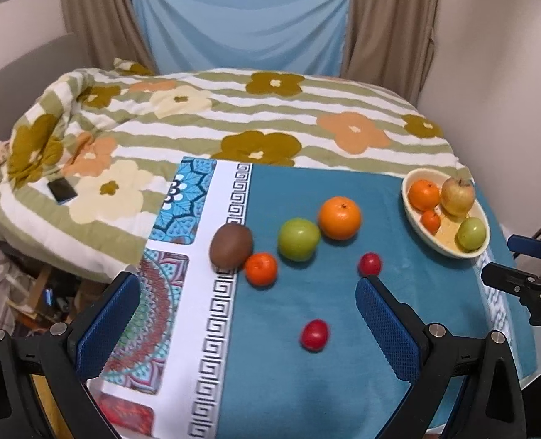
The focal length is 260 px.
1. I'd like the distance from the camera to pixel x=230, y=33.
1207 millimeters.
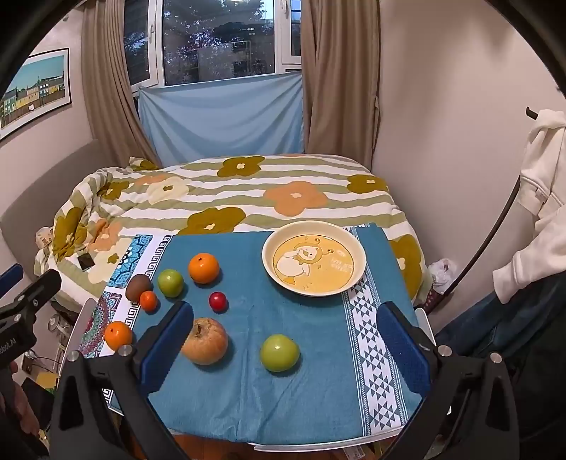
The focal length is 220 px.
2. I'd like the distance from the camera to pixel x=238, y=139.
1513 millimeters.
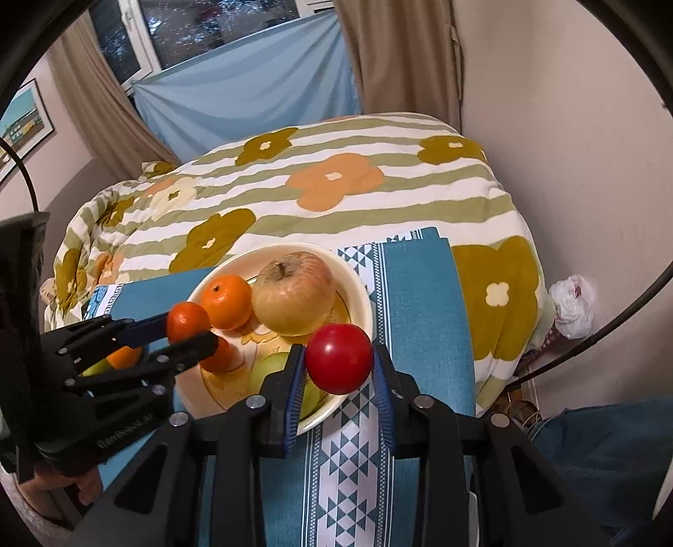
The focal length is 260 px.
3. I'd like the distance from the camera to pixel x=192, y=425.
62 millimeters.
